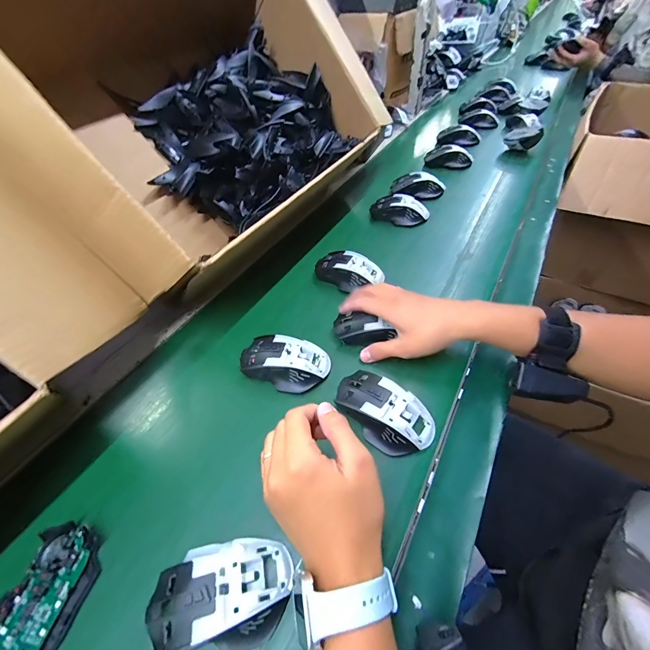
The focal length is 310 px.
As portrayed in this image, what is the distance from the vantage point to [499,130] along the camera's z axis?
3.013ft

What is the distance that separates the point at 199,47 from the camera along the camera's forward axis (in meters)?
0.618

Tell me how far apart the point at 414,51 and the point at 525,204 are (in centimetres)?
66.0

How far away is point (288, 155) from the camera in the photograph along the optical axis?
0.595 metres

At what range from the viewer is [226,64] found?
59.1 centimetres

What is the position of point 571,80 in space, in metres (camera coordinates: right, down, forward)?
(1.065, -1.056, 1.324)

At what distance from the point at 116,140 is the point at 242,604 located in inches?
26.14

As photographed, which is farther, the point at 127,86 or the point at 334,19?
the point at 334,19

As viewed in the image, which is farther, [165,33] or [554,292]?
[554,292]

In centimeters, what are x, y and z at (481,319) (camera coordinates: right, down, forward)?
(17.7, -0.6, 34.7)

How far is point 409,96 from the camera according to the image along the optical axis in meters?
1.023

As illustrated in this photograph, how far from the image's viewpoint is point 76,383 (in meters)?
0.421

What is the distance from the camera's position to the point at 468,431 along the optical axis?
0.344 m

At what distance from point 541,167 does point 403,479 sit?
79.7cm

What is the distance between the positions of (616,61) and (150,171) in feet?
4.993

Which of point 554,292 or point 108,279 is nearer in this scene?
point 108,279

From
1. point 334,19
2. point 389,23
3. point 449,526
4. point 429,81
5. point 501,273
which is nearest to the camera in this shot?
point 449,526

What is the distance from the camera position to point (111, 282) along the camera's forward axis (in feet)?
1.270

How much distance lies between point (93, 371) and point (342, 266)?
40.0 cm

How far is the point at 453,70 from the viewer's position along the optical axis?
1.271 meters

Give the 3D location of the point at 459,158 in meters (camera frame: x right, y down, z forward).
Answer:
(0.333, -0.412, 0.759)

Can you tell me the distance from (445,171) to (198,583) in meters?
0.905

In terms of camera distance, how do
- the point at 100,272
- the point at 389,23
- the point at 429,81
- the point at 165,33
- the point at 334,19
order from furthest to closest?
1. the point at 429,81
2. the point at 389,23
3. the point at 334,19
4. the point at 165,33
5. the point at 100,272
